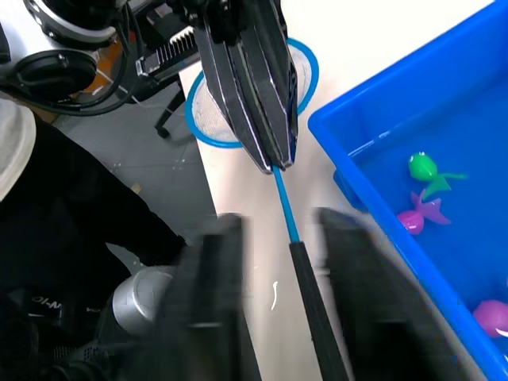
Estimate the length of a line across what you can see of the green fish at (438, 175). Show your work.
Physical size ≈ 2.9 cm
Endpoints: (428, 155), (446, 190)
Apparent size = √((446 - 428)² + (190 - 155)²) = 39 px
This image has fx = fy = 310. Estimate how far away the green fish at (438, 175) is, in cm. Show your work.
Depth = focal length · physical size / apparent size = 310 · 2.9 / 39 = 23.1 cm
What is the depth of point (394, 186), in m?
0.250
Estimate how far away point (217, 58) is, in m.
0.123
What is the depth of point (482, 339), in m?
0.132
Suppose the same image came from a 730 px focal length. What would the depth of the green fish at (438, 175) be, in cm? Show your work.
Depth = focal length · physical size / apparent size = 730 · 2.9 / 39 = 54.3 cm
